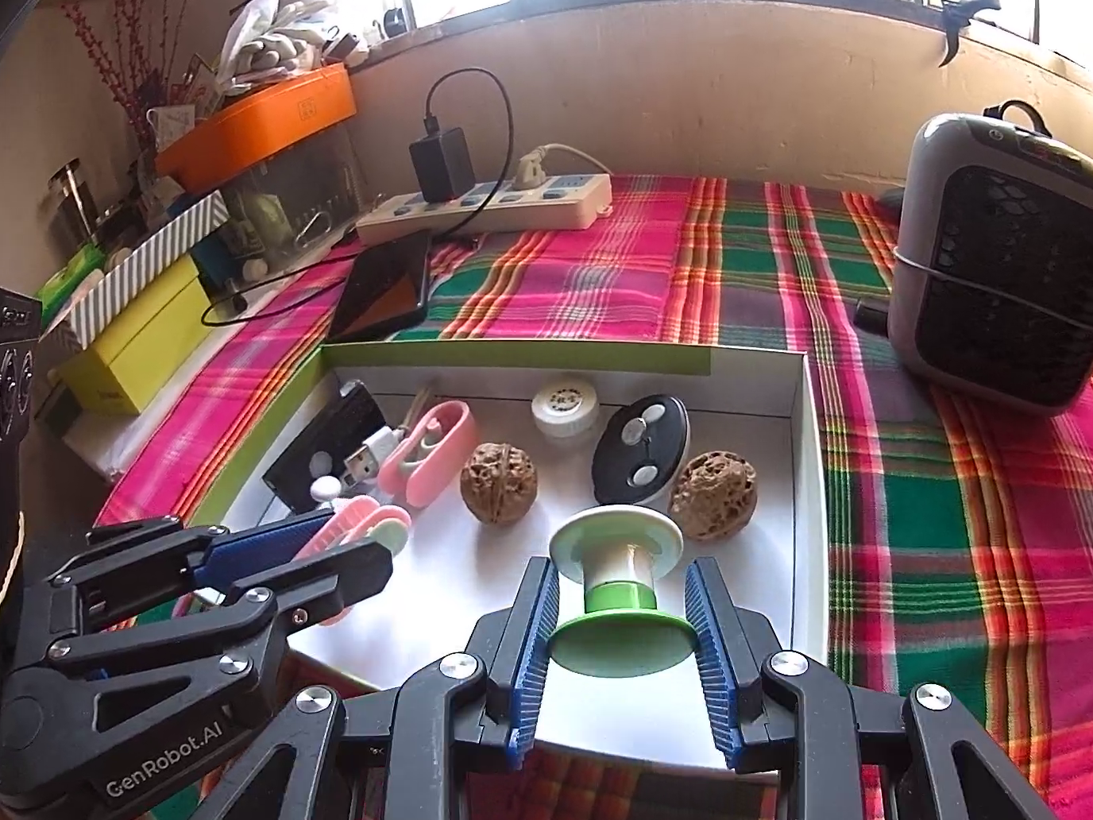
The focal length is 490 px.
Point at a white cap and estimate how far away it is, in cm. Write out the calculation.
Position in the image: (565, 408)
Edge pixels: (534, 420), (596, 397)
Apparent size = sqrt((596 - 534)**2 + (420 - 397)**2) = 66 px
Physical size ~ 2.6 cm
Distance = focal length * physical size / apparent size = 490 * 2.6 / 66 = 19.3 cm
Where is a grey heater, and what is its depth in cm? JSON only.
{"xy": [1015, 254], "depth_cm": 13.7}
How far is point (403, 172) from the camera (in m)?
0.507
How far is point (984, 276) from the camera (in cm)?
15.2
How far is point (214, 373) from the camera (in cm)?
30.4
